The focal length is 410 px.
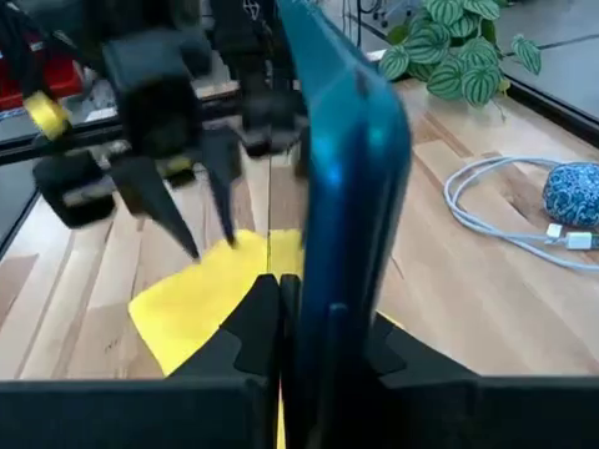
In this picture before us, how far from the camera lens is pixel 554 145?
0.51 m

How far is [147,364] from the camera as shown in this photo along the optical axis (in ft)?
1.06

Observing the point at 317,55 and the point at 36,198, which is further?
the point at 36,198

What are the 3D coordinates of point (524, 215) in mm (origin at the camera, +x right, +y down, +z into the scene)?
(218, -9, 417)

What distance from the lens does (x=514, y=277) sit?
1.173ft

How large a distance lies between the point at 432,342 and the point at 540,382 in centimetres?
29.9

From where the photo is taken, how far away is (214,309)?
342 mm

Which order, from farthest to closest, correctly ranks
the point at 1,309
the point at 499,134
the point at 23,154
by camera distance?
the point at 23,154 → the point at 499,134 → the point at 1,309

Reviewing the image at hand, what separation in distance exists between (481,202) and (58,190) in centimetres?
39.5

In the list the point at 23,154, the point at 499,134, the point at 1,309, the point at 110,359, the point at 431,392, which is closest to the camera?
the point at 431,392

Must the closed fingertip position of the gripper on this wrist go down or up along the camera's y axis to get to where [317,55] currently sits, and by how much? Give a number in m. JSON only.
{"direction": "up", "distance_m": 0.046}

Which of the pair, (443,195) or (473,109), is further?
(473,109)

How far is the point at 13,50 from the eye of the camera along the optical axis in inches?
23.06

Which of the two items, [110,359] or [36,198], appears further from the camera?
[36,198]

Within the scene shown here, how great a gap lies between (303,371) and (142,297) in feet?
1.14

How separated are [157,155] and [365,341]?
9.74 inches

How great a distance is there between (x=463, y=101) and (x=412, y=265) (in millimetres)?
360

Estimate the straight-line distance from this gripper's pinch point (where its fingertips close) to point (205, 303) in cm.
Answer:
25.9

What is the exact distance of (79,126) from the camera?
73.0 centimetres

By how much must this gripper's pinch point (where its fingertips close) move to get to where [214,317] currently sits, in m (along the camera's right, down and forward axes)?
(-0.072, 0.059, 0.226)

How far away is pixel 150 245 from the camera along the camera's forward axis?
45.1 cm

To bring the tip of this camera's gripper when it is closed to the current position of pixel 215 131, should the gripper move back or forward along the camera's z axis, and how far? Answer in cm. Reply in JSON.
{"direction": "forward", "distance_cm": 17.7}

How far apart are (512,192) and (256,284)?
42.1 centimetres

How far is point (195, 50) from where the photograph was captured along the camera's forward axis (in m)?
0.26

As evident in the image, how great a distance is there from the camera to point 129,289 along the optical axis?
15.61 inches

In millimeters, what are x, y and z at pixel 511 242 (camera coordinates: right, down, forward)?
(192, 17, 390)

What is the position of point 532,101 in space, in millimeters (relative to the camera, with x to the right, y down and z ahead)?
(315, -168, 586)
